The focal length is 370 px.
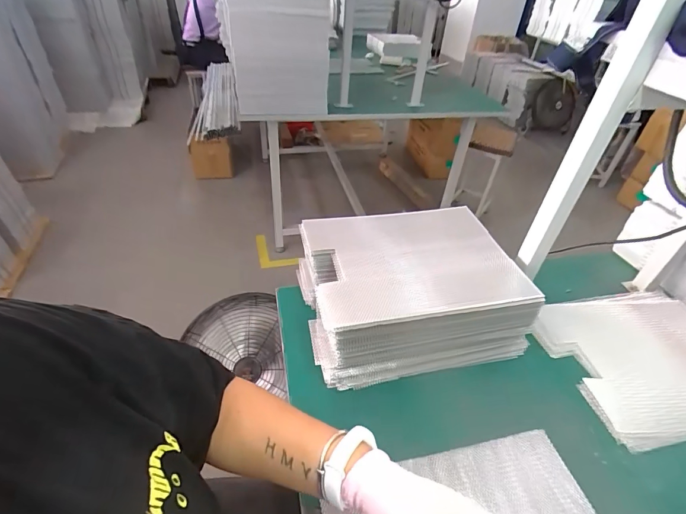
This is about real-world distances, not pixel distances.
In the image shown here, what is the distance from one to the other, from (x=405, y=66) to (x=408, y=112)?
0.608 meters

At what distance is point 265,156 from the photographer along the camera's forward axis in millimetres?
2363

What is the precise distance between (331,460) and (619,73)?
55.1 cm

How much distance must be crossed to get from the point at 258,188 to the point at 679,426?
1.924 m

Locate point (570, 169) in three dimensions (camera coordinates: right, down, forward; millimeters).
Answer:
(333, -128, 542)

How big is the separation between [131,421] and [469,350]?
0.490 m

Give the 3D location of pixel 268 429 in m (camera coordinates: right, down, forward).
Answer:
(-0.076, 0.176, 0.377)

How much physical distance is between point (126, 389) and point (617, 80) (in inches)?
24.40

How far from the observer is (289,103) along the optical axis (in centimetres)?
142.3

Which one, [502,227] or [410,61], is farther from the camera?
[502,227]

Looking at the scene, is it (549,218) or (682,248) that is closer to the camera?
(549,218)

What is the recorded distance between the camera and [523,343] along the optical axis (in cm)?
62.9

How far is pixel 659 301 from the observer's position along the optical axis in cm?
74.8

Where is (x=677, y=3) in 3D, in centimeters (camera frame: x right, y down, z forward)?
(36.0, -27.3, 39.9)

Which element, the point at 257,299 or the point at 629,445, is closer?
the point at 629,445

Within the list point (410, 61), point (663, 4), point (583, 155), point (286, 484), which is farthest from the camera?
point (410, 61)

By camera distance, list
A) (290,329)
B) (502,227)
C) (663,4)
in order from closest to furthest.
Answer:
(663,4), (290,329), (502,227)

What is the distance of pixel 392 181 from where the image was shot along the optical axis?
8.504 ft

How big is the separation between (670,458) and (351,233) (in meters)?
0.558

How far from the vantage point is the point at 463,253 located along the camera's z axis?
25.17 inches

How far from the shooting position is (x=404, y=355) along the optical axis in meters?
0.562

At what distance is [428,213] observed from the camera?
28.13 inches

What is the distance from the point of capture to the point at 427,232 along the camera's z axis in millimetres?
667
